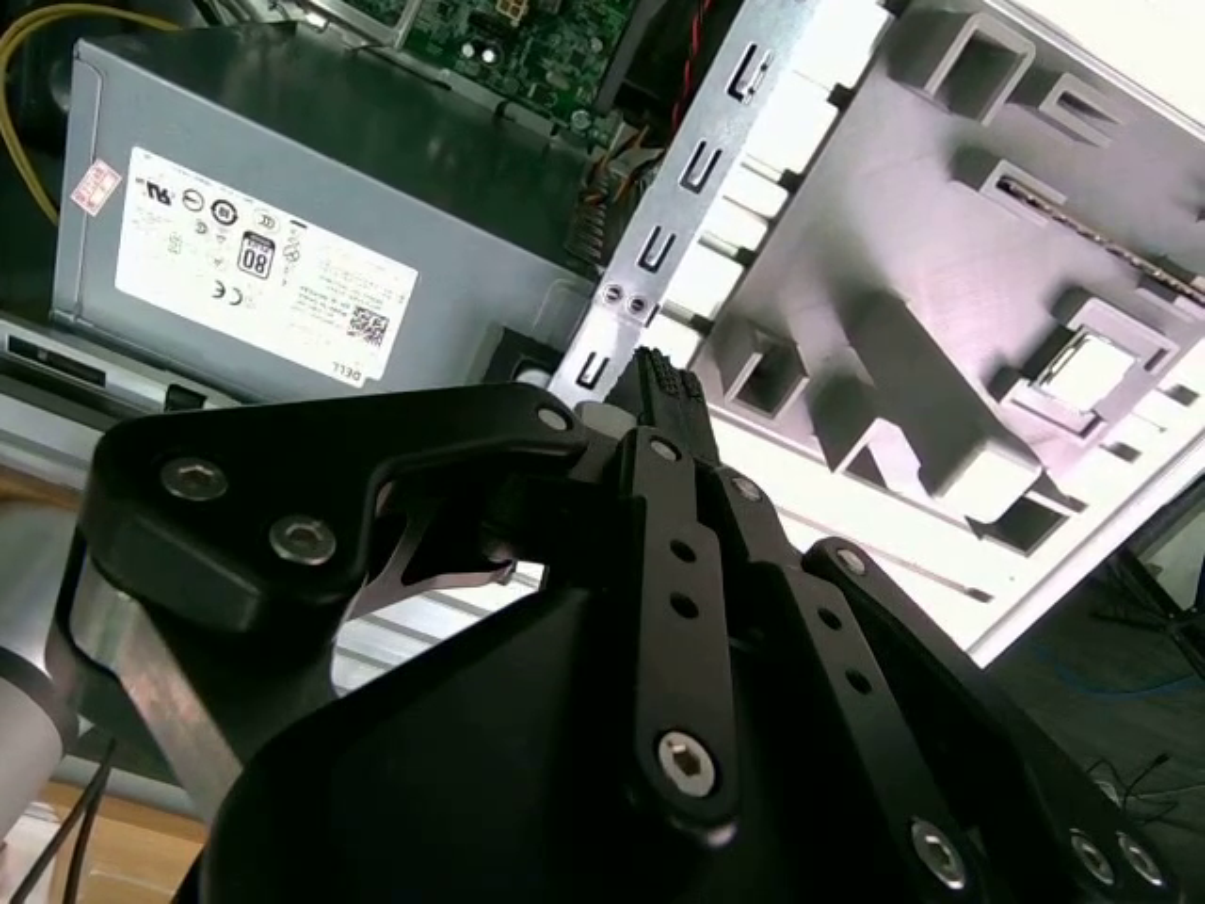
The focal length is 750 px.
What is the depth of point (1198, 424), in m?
0.400
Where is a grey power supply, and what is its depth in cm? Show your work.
Location: (298, 221)
Endpoints: (64, 193), (565, 238)
Apparent size = sqrt((565 - 64)^2 + (238 - 193)^2) = 503 px
Actual size ≈ 13.4 cm
Distance = focal length * actual size / apparent size = 750 * 13.4 / 503 = 20.0 cm
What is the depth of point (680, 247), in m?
0.183
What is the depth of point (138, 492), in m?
0.071
